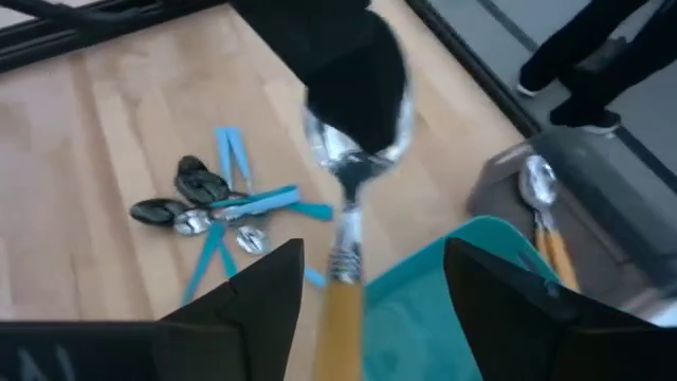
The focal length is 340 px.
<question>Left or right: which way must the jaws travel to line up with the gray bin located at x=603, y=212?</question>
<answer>right</answer>
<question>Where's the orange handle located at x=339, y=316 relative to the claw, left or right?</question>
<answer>left</answer>
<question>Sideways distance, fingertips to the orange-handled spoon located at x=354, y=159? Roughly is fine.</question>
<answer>5mm left</answer>
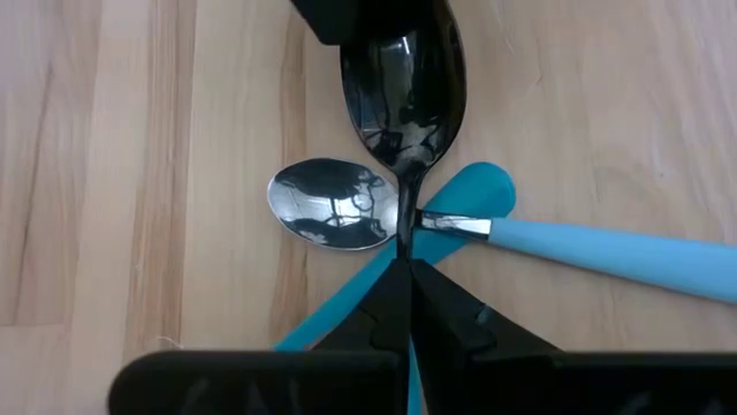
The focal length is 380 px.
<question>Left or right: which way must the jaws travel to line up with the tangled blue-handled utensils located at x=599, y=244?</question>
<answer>right</answer>
